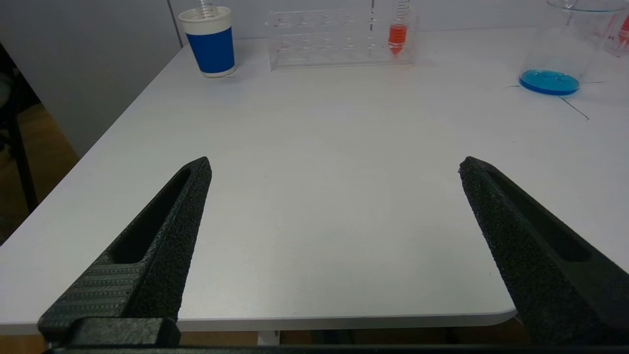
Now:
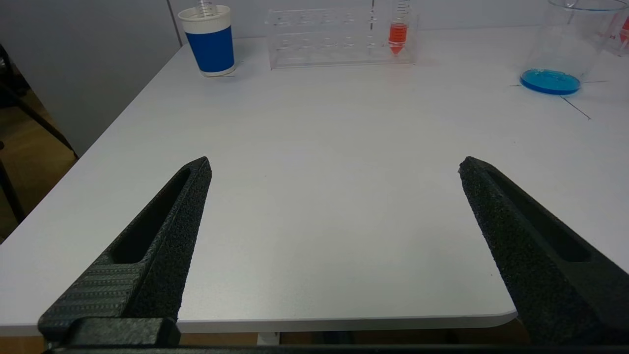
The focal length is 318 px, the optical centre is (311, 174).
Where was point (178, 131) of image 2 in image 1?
[179, 131]
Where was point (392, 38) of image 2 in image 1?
[392, 39]
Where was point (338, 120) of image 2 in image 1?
[338, 120]
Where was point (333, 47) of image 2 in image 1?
[333, 48]
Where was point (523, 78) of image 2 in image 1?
[522, 79]
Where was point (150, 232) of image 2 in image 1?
on the gripper
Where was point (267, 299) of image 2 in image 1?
[267, 298]
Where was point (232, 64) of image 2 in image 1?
[232, 65]
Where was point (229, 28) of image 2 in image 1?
[229, 29]
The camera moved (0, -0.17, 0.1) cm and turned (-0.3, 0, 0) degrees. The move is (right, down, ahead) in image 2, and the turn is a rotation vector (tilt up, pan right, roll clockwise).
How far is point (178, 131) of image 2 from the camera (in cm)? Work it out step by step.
Match in image 1: (179, 131)
Lens distortion: small
With the camera's turn undone = (179, 131) rotated by (0.3, 0, 0) degrees = (179, 129)
Disparity in y = 129 - 131 = -2 px, too small to triangulate
Depth ≈ 40.6 cm
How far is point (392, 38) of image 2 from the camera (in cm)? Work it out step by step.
Match in image 1: (392, 39)
Lens distortion: small
With the camera's turn undone = (392, 39) rotated by (0.3, 0, 0) degrees = (392, 37)
Disparity in y = 37 - 38 = -1 px, too small to triangulate
Depth ≈ 50.7 cm
